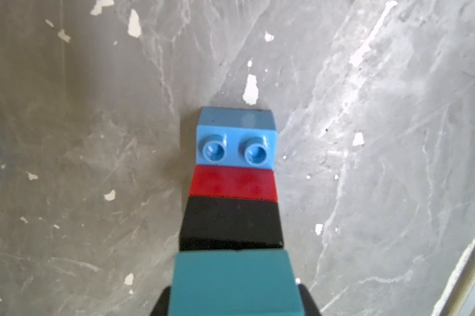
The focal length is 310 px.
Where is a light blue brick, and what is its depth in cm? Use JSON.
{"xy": [235, 133], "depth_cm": 12.0}
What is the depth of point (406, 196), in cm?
15.5
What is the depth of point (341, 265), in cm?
17.3
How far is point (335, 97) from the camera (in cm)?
13.4
